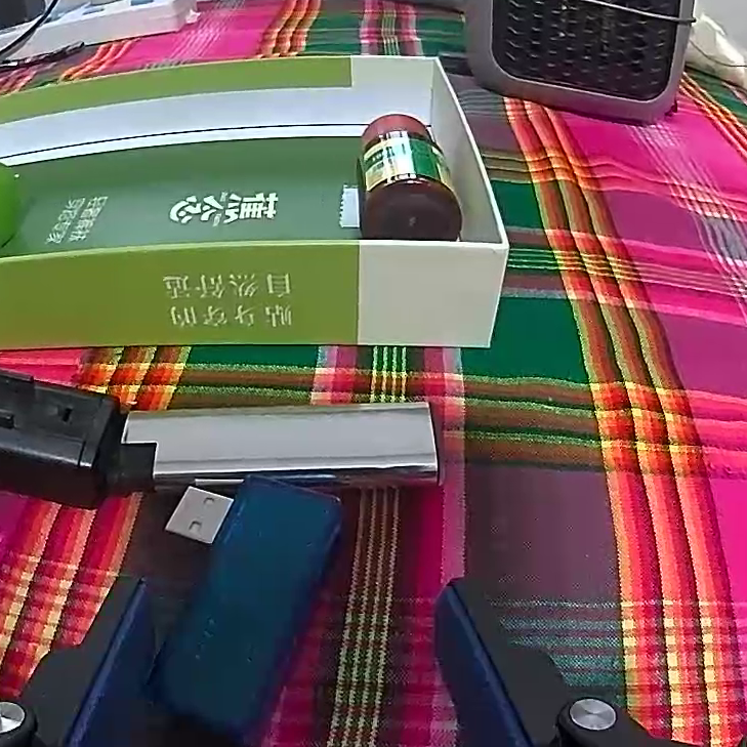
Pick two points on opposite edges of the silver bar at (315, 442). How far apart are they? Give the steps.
Actual span ≈ 6.4 cm
Edges: (155, 448), (436, 439)
Span in pixels = √((436 − 155)² + (448 − 439)²) = 281 px
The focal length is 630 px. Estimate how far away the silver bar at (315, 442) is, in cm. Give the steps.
Depth = focal length × actual span / span in pixels = 630 × 6.4 / 281 = 14.3 cm
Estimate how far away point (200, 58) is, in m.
0.349
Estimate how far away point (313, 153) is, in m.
0.241
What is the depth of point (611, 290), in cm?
18.1
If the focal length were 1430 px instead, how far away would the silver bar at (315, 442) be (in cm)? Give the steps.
Depth = focal length × actual span / span in pixels = 1430 × 6.4 / 281 = 32.6 cm
